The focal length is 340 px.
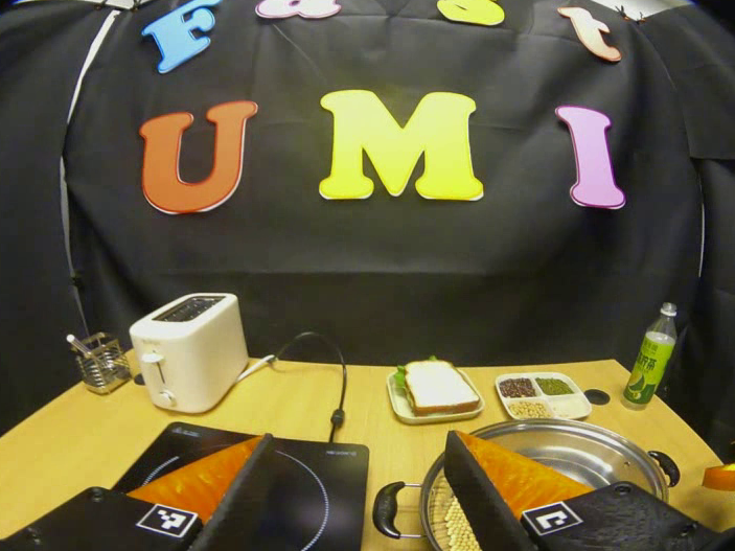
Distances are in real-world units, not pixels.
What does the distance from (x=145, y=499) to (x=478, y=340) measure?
72.4 centimetres

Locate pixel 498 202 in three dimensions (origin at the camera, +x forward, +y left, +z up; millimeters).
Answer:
(657, -276, 180)

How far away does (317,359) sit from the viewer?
713mm

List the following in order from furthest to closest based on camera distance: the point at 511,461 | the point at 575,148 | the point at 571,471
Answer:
the point at 575,148, the point at 571,471, the point at 511,461

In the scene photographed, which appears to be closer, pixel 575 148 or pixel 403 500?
pixel 403 500

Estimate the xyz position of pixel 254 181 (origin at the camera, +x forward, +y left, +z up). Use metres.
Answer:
(0.662, 0.240, 0.232)

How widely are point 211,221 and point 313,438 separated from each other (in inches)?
21.49

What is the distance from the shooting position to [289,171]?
0.660 meters

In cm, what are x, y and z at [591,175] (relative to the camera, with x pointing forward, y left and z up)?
(61.5, -51.4, 27.4)

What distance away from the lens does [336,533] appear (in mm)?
200

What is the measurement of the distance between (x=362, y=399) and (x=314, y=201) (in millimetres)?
447

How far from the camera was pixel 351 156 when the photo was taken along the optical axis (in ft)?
2.148

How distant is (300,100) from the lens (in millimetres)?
633

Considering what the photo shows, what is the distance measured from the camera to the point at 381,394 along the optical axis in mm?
527

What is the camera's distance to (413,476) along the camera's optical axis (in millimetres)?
331

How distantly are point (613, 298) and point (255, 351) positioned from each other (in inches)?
34.48

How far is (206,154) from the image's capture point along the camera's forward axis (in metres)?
0.648

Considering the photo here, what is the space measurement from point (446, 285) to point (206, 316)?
472 millimetres

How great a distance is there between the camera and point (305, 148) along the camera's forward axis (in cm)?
65.2

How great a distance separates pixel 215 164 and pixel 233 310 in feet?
1.234

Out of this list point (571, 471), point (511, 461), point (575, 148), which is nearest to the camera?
point (511, 461)

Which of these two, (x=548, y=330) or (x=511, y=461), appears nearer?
(x=511, y=461)

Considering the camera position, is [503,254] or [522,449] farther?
[503,254]
